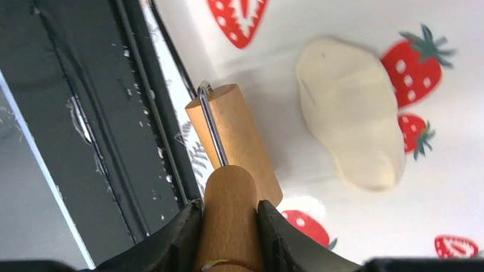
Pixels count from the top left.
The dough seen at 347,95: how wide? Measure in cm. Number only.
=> 7
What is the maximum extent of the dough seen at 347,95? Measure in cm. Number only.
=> 12
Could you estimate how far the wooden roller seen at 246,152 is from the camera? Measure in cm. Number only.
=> 21
